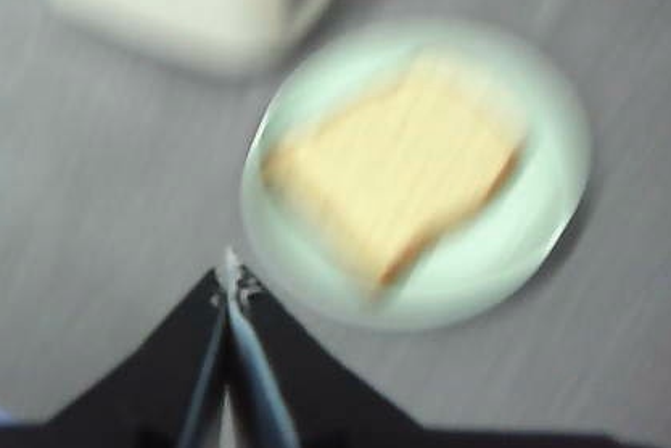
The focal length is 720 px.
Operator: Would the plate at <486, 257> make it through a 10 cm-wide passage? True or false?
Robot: false
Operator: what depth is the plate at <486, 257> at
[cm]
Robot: 42.8 cm
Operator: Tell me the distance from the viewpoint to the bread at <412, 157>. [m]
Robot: 0.458 m
